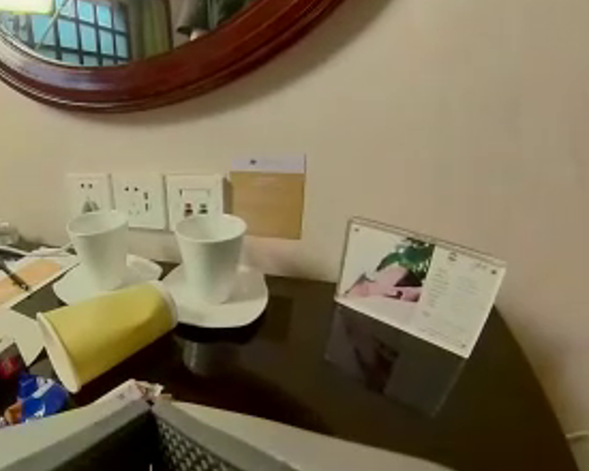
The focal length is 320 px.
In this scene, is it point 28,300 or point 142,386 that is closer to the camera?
point 142,386

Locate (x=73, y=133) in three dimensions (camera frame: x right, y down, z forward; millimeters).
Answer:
(-338, -171, 417)

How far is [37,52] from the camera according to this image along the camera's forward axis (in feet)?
1.148

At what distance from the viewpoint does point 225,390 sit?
0.927ft

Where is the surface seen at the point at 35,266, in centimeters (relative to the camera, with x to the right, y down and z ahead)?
(-40.9, 5.4, 40.3)

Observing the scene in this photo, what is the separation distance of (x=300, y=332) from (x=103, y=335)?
219 mm

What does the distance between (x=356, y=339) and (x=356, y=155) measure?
0.724 feet

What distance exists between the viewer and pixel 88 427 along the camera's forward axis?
73 millimetres

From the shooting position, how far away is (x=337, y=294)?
44.1 centimetres

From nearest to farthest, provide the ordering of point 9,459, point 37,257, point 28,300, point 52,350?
point 9,459 < point 52,350 < point 28,300 < point 37,257

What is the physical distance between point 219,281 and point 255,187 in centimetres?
14.8

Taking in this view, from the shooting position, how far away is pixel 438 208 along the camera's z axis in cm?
45.0

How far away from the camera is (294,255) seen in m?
0.485

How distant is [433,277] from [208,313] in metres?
0.252

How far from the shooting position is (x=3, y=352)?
0.687 feet

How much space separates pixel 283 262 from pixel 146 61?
34.3 cm

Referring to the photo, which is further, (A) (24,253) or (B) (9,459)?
(A) (24,253)

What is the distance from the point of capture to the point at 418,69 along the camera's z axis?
391 mm

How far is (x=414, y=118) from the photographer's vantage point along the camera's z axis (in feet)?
1.352

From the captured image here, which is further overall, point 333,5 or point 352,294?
point 352,294

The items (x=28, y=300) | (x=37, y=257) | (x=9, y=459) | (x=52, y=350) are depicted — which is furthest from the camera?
(x=37, y=257)

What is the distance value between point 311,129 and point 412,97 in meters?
0.129

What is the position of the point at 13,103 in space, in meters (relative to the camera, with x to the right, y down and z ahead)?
(-0.464, -0.246, 0.390)
